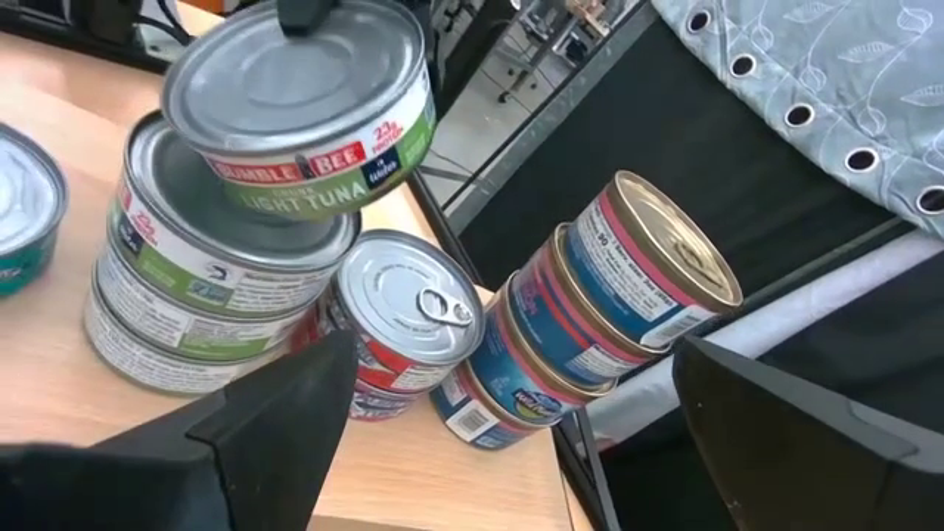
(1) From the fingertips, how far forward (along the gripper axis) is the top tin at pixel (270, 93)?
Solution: Around 5.3 centimeters.
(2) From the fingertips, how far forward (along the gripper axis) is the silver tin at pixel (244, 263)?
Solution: Around 4.8 centimeters.
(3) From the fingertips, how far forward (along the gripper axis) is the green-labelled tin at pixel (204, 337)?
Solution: Around 6.0 centimeters.
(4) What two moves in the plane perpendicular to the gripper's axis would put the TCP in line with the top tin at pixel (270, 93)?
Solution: Left: 7.1 centimeters, then up: 5.5 centimeters.
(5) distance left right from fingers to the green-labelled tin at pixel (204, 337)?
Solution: Left: 11.1 centimeters.
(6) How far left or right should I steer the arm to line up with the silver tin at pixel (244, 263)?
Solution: Left: 8.4 centimeters.
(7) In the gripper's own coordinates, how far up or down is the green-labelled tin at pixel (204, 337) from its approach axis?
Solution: Down: 3.0 centimeters.
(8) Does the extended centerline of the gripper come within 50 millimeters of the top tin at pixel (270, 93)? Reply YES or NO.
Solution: NO.
